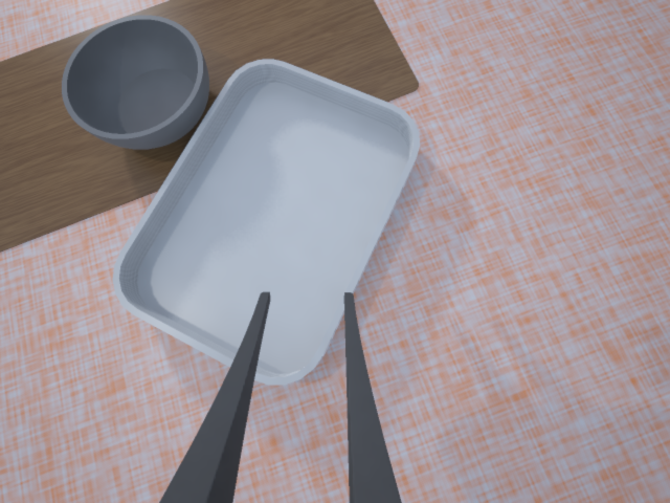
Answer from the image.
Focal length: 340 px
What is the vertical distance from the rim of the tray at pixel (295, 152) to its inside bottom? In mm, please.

25

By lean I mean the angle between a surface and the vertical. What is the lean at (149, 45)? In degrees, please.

26

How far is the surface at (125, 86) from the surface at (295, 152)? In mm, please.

192

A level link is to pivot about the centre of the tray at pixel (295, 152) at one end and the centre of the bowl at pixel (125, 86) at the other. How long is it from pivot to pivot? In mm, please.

170

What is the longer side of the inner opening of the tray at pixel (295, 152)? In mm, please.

247

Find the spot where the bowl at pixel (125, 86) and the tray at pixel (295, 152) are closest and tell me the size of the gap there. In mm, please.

7

